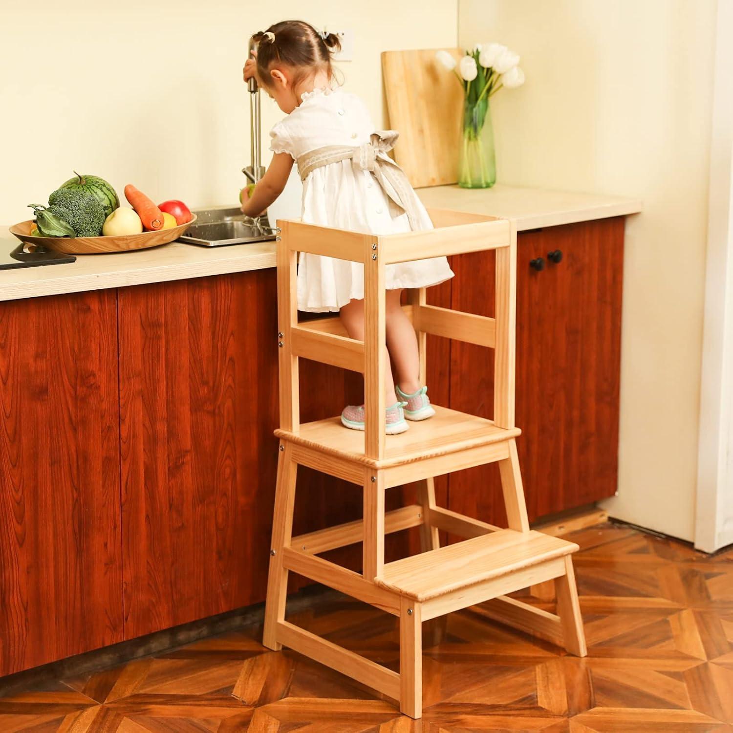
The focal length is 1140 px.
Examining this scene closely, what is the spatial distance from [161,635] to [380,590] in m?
0.55

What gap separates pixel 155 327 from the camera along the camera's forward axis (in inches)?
85.4

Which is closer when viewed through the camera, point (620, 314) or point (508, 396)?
point (508, 396)

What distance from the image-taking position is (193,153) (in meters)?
2.82

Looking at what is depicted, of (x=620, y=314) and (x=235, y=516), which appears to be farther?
(x=620, y=314)

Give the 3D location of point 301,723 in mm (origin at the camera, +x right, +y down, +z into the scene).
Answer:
(-121, 660, 2109)

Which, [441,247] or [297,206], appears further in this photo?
[297,206]

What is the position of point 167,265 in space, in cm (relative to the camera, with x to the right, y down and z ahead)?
(-37, -19, 213)

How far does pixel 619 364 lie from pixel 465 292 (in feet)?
1.97

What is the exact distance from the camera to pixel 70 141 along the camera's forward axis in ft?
8.56

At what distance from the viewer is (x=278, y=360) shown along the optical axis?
2.33m

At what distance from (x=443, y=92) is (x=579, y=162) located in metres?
0.46

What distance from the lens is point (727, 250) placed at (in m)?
2.72

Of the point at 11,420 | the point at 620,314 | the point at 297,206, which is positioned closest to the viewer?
the point at 11,420

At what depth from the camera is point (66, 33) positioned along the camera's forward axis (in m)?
2.56

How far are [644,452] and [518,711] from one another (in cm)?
108

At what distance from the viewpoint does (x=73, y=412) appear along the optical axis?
2.09 m

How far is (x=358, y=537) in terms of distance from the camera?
2432mm

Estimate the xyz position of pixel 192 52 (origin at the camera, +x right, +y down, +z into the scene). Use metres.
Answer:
(-0.42, -0.76, 2.77)

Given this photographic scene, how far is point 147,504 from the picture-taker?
223 centimetres

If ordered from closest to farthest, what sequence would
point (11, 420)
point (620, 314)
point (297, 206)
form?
point (11, 420) < point (297, 206) < point (620, 314)

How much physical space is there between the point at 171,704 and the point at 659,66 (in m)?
1.86

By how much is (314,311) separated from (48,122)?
0.81m
